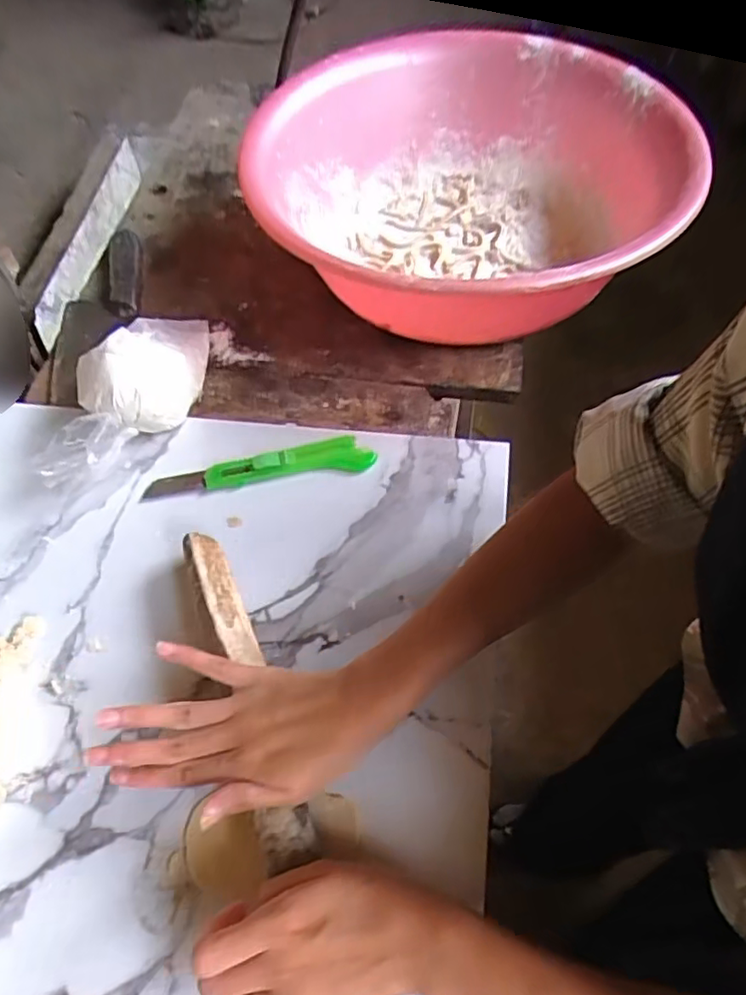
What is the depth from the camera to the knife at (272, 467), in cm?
51.6
